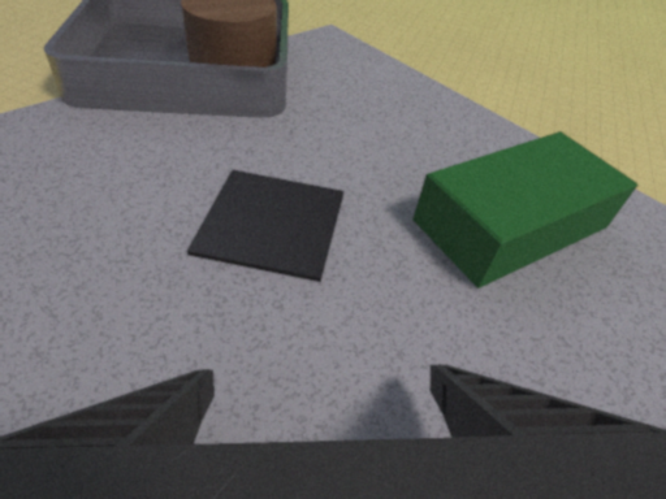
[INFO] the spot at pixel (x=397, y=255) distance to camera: 199 mm
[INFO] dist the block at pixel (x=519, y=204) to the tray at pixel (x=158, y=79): 188 mm
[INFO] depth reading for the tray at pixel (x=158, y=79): 242 mm
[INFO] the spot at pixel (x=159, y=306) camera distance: 171 mm
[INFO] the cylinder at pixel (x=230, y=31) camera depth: 252 mm
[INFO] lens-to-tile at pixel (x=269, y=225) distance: 200 mm
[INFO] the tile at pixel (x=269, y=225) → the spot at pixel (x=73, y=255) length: 78 mm
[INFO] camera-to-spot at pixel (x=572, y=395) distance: 161 mm
